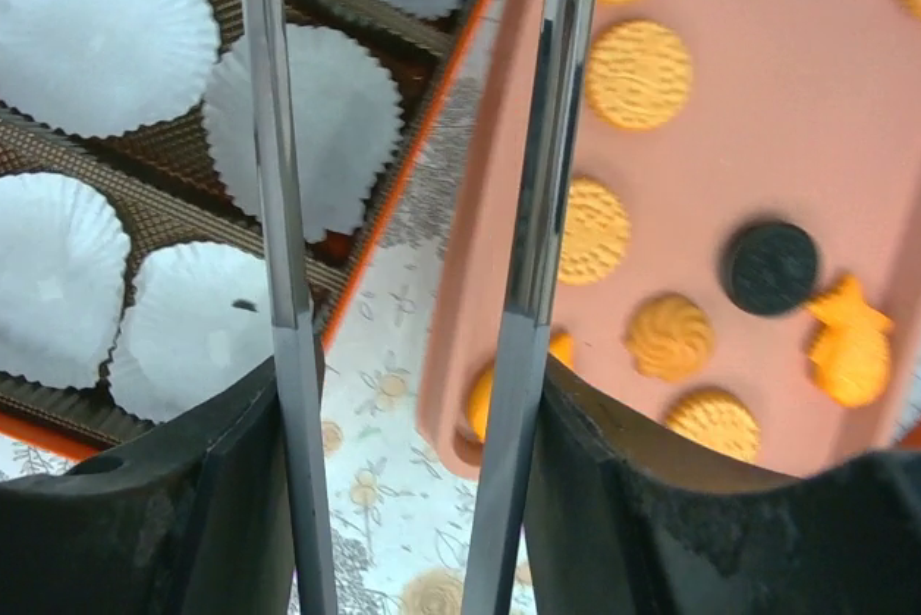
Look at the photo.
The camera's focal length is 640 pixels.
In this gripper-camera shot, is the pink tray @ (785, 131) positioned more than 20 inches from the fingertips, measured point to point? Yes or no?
No.

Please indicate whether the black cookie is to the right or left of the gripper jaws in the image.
Right.

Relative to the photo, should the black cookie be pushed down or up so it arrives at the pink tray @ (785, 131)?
Up.

